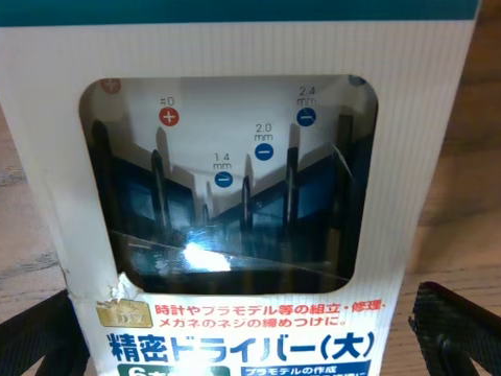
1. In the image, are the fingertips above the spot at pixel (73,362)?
Yes.
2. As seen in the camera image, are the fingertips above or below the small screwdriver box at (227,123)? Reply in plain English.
The fingertips appear below the small screwdriver box at (227,123) in the camera image.
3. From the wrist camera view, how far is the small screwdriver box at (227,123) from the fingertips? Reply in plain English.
Estimated at 0.053 m.
